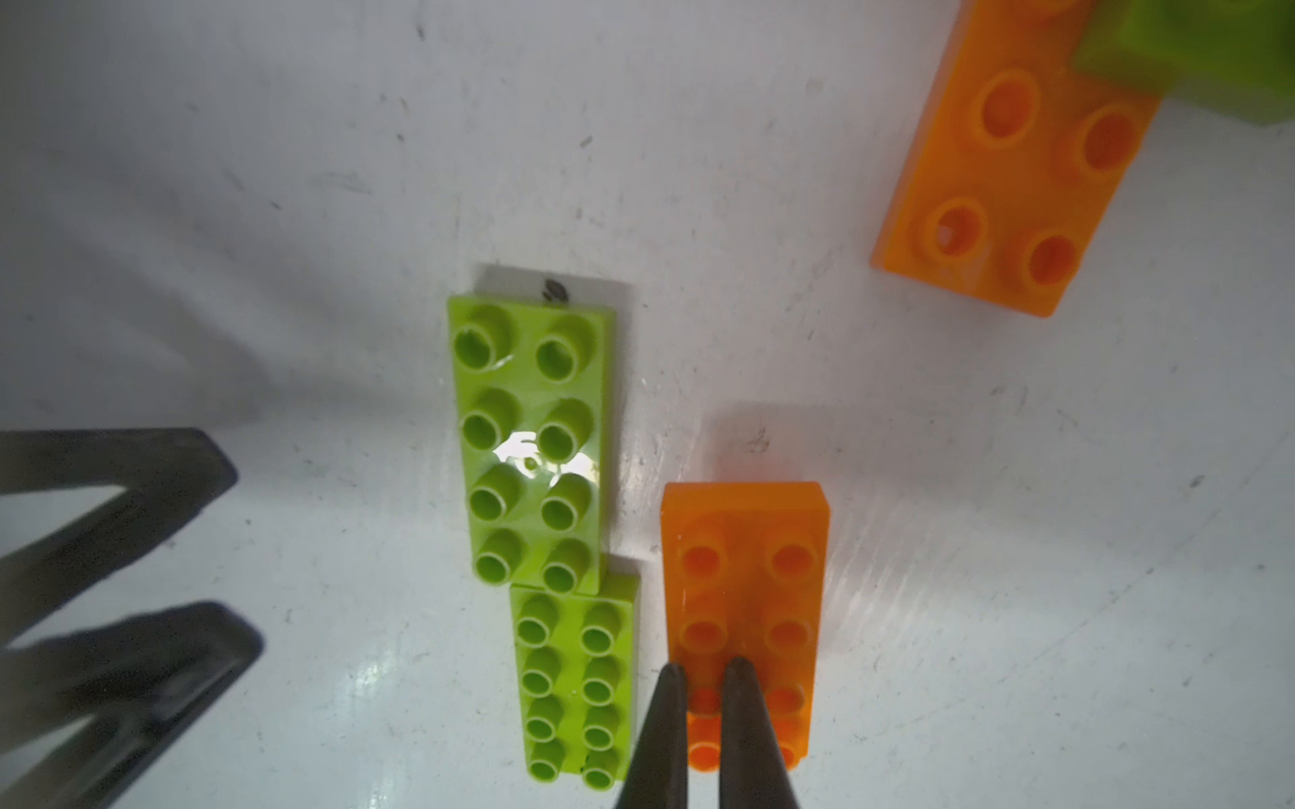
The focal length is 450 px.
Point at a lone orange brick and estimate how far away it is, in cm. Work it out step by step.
Position in the image: (747, 580)
Edge pixels: (666, 627), (819, 626)
Span in pixels = √((819 − 666)² + (627 − 626)²) = 153 px
Real span ≈ 2.9 cm
Distance = focal length × real span / span in pixels = 450 × 2.9 / 153 = 8.5 cm
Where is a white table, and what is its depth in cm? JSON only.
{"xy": [982, 491], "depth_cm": 10.2}
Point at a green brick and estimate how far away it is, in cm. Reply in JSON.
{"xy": [576, 673], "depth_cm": 11.6}
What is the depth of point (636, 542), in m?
0.11
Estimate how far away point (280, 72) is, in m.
0.08
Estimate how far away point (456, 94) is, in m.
0.08
